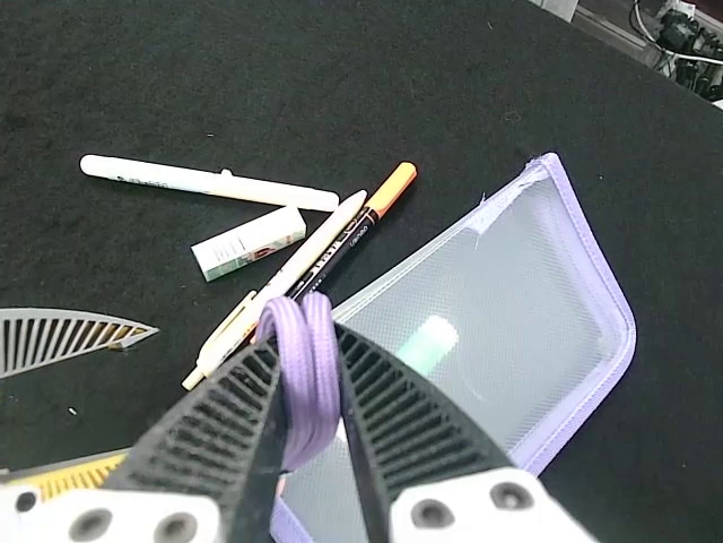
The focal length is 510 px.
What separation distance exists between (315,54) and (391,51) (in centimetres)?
5.1

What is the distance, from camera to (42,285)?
271 mm

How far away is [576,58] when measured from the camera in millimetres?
353

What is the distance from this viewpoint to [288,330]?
4.75 inches

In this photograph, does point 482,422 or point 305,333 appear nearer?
point 305,333

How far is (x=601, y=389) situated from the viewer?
0.901ft

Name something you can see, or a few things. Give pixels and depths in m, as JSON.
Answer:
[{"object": "pouch", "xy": [531, 307], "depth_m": 0.288}]

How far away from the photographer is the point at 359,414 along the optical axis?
10.2 centimetres

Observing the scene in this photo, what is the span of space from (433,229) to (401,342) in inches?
2.79

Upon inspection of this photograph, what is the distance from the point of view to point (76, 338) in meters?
0.18

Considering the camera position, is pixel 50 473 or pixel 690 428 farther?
pixel 690 428

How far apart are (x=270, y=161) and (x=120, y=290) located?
0.11 metres

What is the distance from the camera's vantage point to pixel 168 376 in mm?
259

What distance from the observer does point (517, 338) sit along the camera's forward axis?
28.1cm

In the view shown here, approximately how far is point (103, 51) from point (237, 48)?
86mm

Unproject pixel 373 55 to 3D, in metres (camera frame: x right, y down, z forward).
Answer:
(0.012, -0.142, 0.346)

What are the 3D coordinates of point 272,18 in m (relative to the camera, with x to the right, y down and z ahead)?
(-0.057, -0.170, 0.354)

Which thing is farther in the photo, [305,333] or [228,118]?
[228,118]
